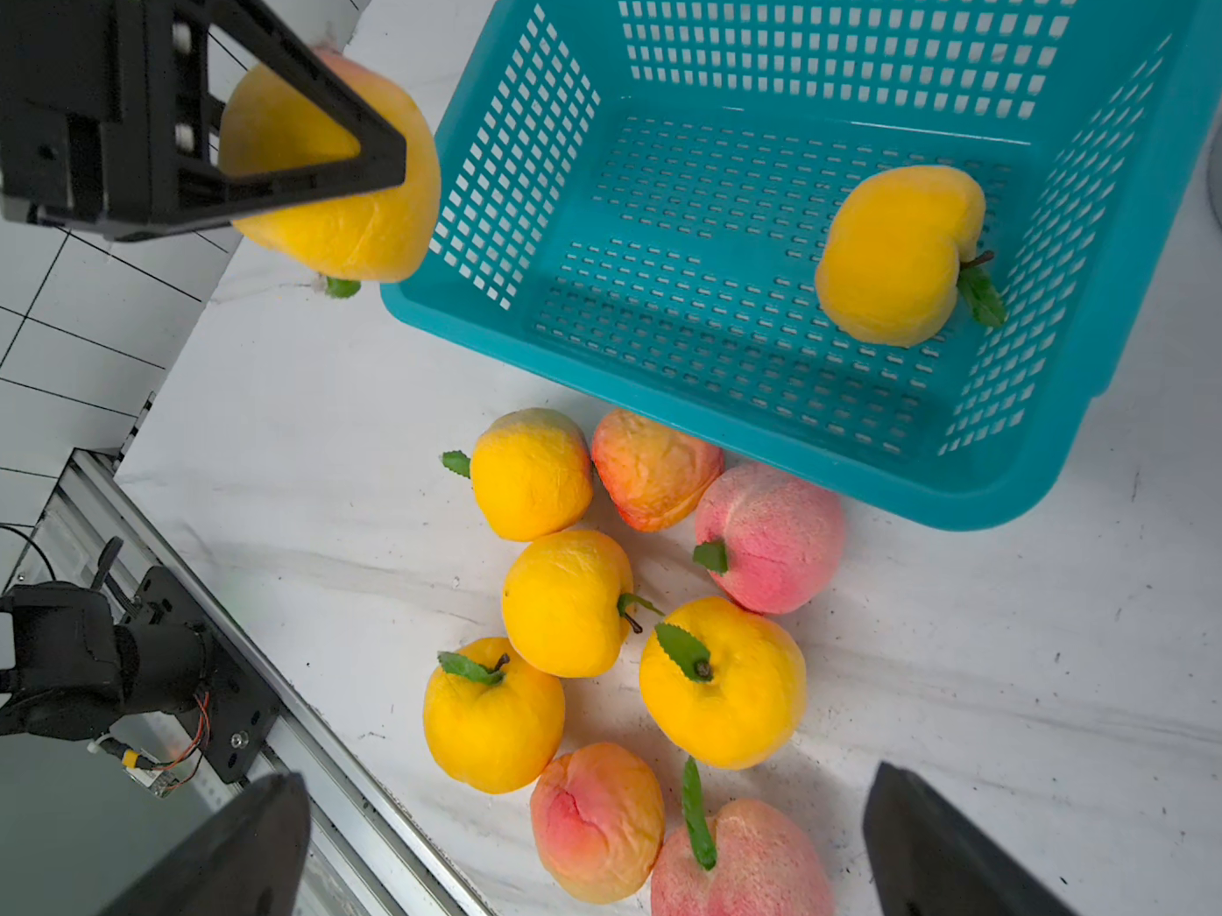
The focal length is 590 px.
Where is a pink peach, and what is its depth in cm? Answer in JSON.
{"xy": [596, 806], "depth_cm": 28.4}
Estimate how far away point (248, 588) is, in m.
0.49
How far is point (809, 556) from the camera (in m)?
0.27
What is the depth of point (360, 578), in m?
0.45
